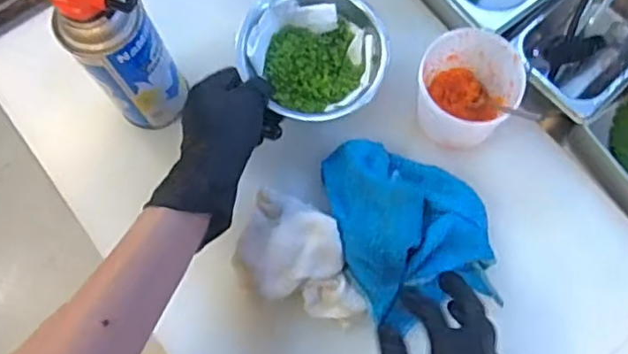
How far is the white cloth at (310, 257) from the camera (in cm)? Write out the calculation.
Opposite edges: (235, 253), (367, 307)
True span ≈ 12.1 cm
Span in the image = √((367 - 235)² + (307 - 253)²) = 143 px
Focal length ≈ 650 px
Distance = focal length × true span / span in the image = 650 × 12.1 / 143 = 55.0 cm
